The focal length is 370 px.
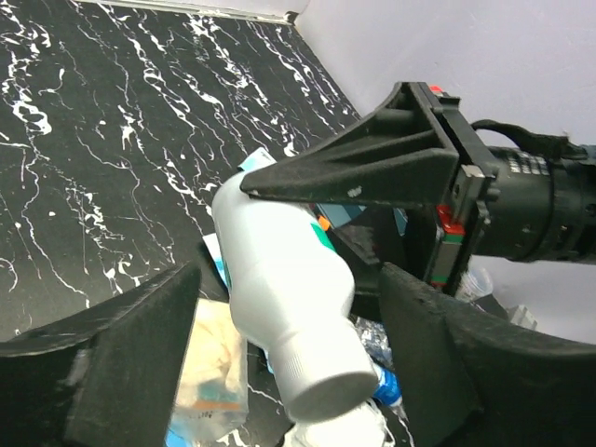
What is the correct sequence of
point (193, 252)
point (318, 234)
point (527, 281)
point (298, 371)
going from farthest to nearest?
point (527, 281) → point (193, 252) → point (318, 234) → point (298, 371)

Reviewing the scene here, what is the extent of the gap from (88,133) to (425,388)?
39.8 centimetres

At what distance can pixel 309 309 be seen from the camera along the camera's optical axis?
10.7cm

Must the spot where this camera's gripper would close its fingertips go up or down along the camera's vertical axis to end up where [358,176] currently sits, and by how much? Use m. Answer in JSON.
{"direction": "up", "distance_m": 0.037}

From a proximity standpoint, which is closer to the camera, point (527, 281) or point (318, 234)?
point (318, 234)

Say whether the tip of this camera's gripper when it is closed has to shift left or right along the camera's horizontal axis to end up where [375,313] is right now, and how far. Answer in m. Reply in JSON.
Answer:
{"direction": "right", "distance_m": 0.042}

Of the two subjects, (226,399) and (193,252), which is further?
(193,252)

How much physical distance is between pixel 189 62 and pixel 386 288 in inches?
19.44

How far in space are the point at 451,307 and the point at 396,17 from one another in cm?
71.2

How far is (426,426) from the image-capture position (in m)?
0.096

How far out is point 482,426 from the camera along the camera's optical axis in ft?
0.226

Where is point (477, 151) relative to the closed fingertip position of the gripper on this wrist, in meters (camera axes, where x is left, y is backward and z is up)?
(-0.079, -0.002, 0.050)

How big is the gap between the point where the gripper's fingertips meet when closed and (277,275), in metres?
0.035

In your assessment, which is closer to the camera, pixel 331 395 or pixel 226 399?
pixel 331 395

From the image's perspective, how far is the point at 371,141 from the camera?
0.174 m

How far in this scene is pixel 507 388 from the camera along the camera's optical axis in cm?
6.0

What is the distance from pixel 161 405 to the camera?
0.109 metres

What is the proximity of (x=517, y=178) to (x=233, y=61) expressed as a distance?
1.686 ft

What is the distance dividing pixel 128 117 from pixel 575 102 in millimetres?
618

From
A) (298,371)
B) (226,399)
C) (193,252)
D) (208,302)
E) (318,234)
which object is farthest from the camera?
(193,252)

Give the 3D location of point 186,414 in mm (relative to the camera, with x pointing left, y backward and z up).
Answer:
(82, -284, -148)

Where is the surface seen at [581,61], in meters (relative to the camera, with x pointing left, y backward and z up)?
(-0.415, -0.516, 0.235)

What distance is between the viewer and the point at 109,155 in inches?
14.83

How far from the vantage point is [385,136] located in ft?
0.582

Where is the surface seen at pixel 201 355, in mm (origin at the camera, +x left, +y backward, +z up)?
(76, -306, -109)

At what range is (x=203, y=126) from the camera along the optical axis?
470 mm
